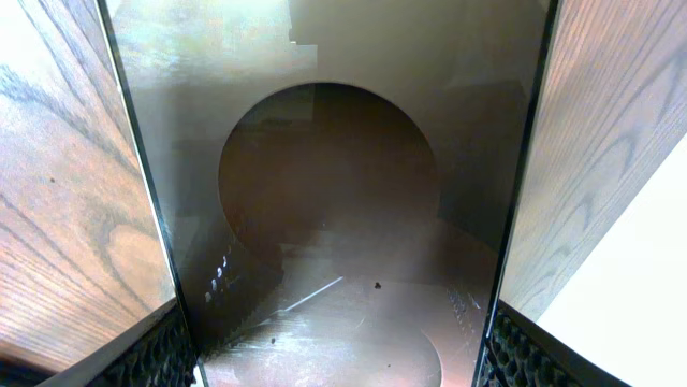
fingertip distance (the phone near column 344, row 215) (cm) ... 3.4
